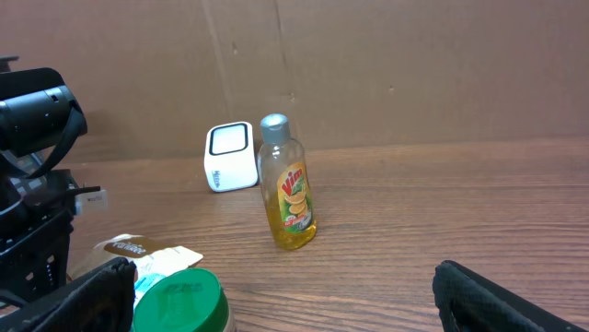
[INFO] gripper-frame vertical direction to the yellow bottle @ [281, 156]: Down.
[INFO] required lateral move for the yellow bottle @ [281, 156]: Left.
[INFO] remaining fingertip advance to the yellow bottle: 23.2 cm.
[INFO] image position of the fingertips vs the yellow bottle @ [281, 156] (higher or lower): Lower.
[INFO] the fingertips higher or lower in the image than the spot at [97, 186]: Lower.
